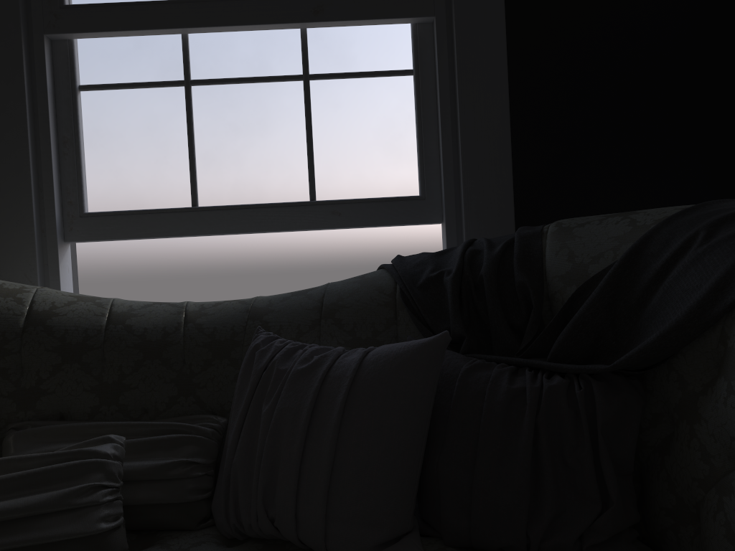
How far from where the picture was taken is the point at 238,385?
152cm

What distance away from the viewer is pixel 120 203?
7.57ft

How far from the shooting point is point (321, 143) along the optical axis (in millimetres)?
2314

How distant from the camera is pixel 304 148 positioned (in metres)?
2.32

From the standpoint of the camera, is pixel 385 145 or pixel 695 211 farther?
pixel 385 145

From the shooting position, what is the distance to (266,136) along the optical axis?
2.31 m

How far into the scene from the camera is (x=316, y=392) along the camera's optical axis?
1342 mm

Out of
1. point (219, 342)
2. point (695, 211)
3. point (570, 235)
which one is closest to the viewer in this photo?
point (695, 211)

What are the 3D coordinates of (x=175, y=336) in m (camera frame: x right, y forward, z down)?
(-0.52, 1.71, 0.13)

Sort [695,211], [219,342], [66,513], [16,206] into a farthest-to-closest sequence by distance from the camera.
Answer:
1. [16,206]
2. [219,342]
3. [695,211]
4. [66,513]

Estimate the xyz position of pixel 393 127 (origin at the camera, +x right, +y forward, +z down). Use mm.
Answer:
(95, 2318, -586)

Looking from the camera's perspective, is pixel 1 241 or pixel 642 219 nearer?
pixel 642 219

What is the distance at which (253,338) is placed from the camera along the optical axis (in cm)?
159

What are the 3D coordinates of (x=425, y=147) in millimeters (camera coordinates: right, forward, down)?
(208, 2294, -508)

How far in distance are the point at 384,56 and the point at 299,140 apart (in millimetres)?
433

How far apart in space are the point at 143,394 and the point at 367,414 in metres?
0.68

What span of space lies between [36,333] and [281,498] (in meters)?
0.86

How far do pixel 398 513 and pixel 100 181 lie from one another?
1.68 meters

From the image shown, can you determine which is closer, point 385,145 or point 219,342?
point 219,342

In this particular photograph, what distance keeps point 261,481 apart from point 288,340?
0.36 metres

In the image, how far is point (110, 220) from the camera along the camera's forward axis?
7.49ft

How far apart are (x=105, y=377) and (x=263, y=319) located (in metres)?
0.43

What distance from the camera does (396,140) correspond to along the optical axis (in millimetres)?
2319
